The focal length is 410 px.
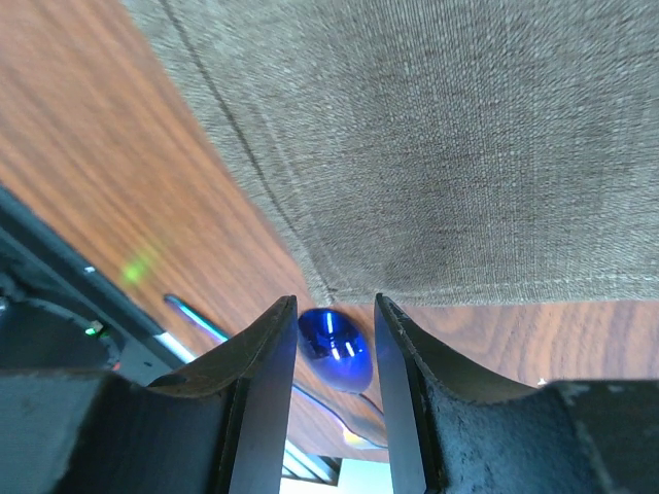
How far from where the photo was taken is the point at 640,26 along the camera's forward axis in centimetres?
8.6

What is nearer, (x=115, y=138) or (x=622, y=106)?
(x=622, y=106)

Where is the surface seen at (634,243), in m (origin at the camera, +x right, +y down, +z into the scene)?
(0.094, -0.003, 0.127)

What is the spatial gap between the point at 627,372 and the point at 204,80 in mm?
204

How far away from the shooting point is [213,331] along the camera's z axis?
0.23 m

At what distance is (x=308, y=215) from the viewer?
15.2 cm

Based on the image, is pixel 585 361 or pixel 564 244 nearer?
pixel 564 244

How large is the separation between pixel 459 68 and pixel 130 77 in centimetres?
9.9

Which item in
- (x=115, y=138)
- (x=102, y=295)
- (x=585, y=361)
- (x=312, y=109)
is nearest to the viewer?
(x=312, y=109)

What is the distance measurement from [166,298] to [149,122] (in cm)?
11.2

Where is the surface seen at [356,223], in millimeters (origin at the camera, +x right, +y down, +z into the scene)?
(7, -11, 149)

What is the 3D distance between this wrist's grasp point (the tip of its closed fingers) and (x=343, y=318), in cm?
4.8

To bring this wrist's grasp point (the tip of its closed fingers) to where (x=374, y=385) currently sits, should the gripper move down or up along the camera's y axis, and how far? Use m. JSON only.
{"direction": "down", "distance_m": 0.061}

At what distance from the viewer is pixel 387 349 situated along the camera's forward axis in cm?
11.2

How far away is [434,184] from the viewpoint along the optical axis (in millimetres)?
128

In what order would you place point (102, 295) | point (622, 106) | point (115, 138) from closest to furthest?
point (622, 106) → point (115, 138) → point (102, 295)

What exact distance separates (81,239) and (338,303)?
0.432 feet

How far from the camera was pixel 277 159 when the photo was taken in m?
0.14

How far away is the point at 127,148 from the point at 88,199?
44 mm

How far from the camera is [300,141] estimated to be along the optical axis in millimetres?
128

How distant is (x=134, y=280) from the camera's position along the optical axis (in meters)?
0.22

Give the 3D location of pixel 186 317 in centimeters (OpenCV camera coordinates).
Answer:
(-8.6, 3.6, 22.9)

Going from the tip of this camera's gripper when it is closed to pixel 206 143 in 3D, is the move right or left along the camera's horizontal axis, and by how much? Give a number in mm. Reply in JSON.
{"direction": "left", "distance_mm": 43}

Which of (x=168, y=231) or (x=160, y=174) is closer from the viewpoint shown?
(x=160, y=174)

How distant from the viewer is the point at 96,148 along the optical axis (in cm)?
15.2

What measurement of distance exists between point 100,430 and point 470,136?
0.359 feet

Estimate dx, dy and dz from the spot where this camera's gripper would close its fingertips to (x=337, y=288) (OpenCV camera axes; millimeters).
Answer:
(1, -2, 31)
